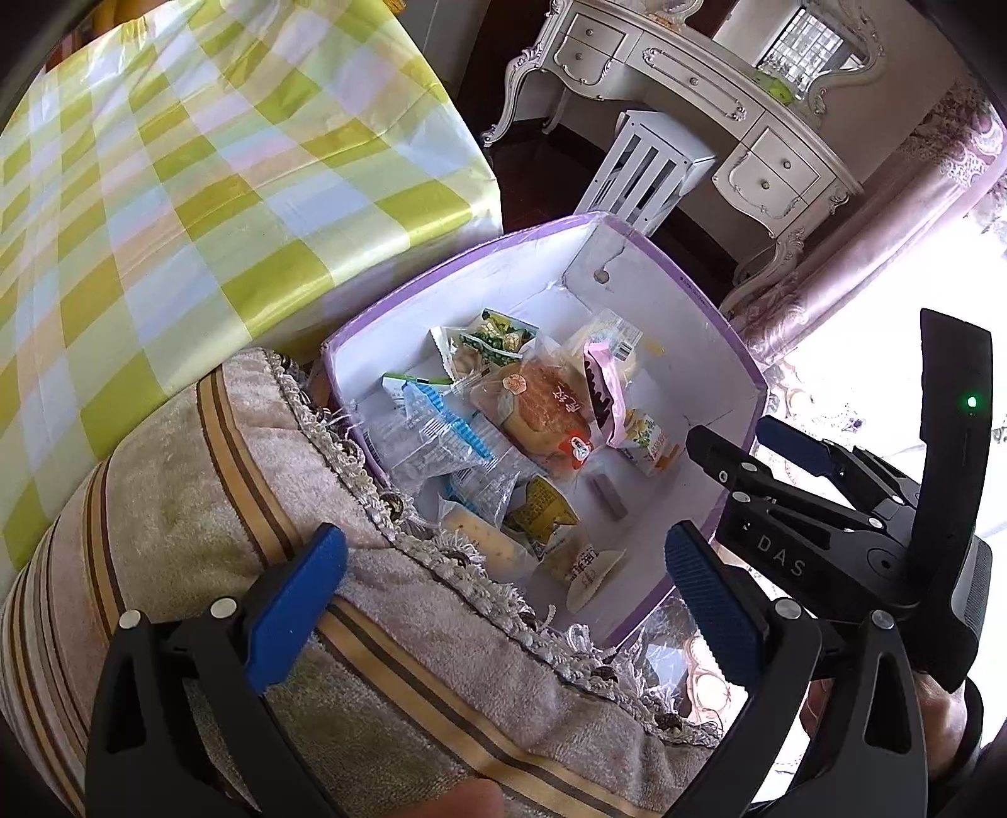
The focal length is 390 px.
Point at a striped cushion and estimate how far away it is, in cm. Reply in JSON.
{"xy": [421, 683], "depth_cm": 7.9}
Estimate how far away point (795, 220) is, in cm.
81.5
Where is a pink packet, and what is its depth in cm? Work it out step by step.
Pixel: (599, 362)
Opposite edges: (595, 341), (617, 446)
Size in pixels = √((617 − 595)² + (446 − 341)²) = 107 px
True size ≈ 8.5 cm
Distance = focal length × true size / size in pixels = 390 × 8.5 / 107 = 31.0 cm
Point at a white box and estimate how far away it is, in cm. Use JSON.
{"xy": [554, 274], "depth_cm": 39.5}
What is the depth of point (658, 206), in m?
0.951
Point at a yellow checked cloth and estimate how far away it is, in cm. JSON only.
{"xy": [221, 160], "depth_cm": 19.4}
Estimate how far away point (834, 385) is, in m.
0.862
